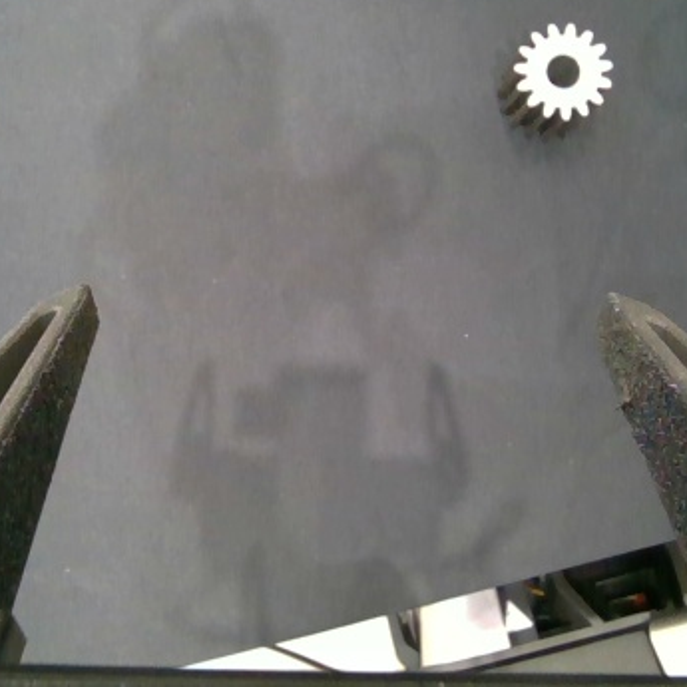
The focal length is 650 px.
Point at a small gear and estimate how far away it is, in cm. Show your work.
Pixel: (556, 82)
Edges: (520, 61), (600, 103)
Span in the image = √((600 − 520)² + (103 − 61)²) = 90 px
True span ≈ 3.9 cm
Distance from the camera = focal length × true span ÷ span in the image = 650 × 3.9 ÷ 90 = 28.2 cm
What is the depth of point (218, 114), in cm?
30.5
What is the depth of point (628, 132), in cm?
30.4
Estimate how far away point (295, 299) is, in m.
0.302
